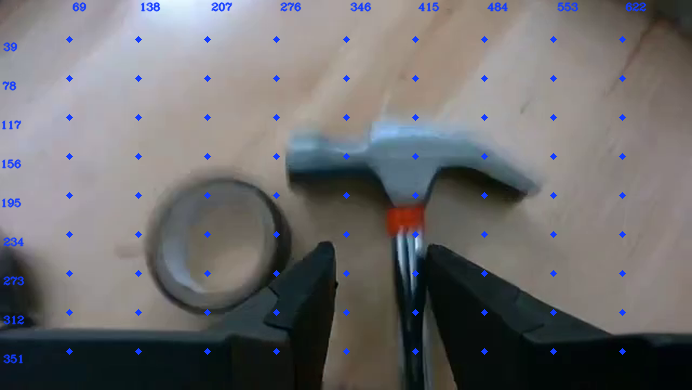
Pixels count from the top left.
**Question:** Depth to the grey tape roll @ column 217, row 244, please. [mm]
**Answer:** 111 millimetres

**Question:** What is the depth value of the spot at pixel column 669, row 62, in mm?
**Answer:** 113 millimetres

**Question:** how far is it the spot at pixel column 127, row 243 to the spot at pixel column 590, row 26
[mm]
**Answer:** 172 millimetres

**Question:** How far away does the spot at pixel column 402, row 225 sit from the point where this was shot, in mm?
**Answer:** 102 millimetres

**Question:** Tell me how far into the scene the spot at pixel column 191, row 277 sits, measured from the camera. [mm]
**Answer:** 108 millimetres

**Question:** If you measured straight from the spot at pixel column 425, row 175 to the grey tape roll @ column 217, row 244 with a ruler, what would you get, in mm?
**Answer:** 68 millimetres

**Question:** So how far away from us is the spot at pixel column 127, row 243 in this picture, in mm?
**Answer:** 114 millimetres

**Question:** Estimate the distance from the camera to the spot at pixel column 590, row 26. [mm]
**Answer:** 118 millimetres

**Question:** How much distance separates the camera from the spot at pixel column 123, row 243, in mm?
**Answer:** 114 millimetres

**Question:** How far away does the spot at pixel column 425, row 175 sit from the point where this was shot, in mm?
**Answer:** 101 millimetres

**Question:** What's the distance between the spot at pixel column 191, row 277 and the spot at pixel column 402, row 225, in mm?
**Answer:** 67 millimetres

